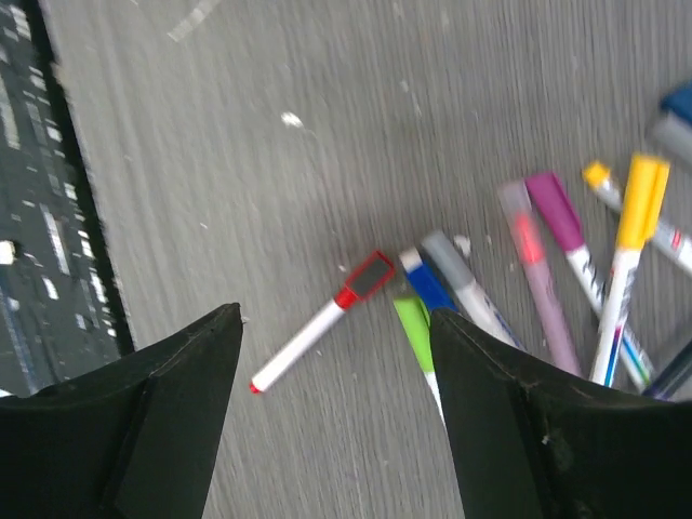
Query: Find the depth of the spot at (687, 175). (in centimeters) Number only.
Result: 19.8
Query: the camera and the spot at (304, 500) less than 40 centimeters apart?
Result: Yes
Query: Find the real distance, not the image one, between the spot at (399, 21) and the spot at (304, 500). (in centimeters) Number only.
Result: 26.8
